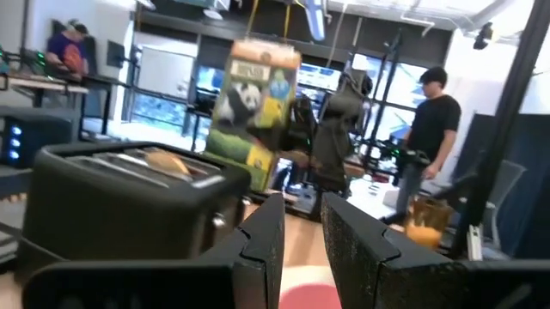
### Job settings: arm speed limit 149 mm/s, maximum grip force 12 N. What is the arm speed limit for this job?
The arm speed limit is 149 mm/s.

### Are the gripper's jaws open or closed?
Partly open

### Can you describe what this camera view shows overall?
A dark gripper reaches in from the bottom of the view, with a dark toaster on the left and a colorful package showing a panda behind it. The background is a bright workspace with large windows, equipment and two people.

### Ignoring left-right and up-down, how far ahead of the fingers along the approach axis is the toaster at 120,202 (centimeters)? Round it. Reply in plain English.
Close to 16cm.

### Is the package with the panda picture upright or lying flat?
Upright, slightly tilted

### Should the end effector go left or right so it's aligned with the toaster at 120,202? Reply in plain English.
Left, I think.

